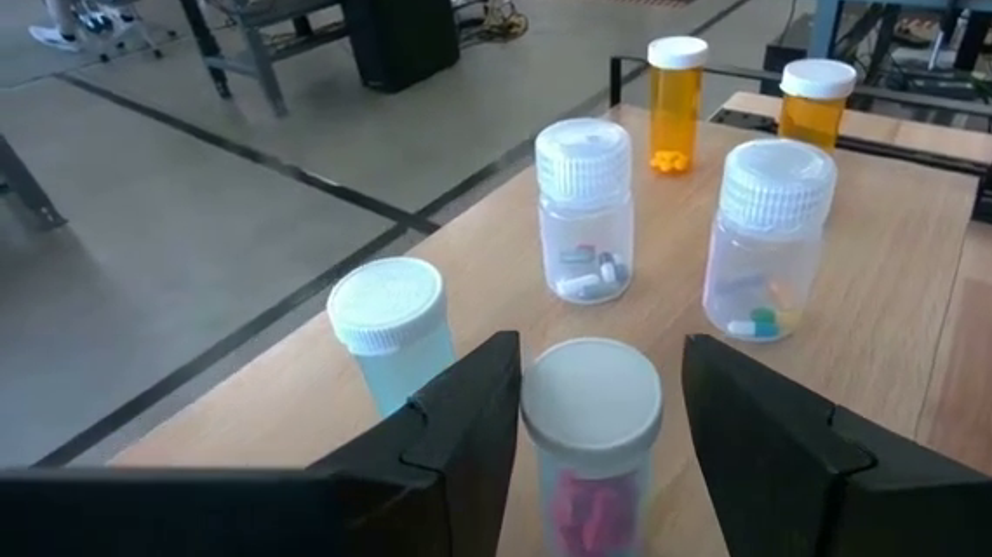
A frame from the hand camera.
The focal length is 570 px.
> How far away does the white cap at (385,307) sit from the point where this was shot? A rough figure will do.
About 12 cm.
> Is the width of the white cap at (385,307) above 4 cm?
No.
